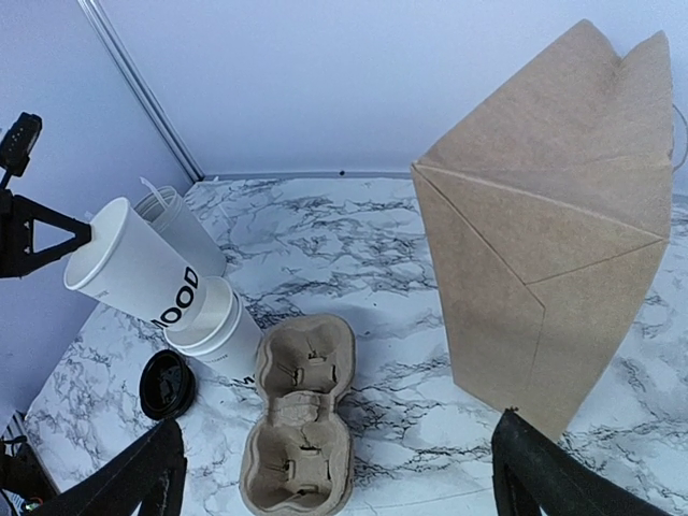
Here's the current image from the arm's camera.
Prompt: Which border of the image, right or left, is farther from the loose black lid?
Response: right

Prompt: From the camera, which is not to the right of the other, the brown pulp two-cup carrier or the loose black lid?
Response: the loose black lid

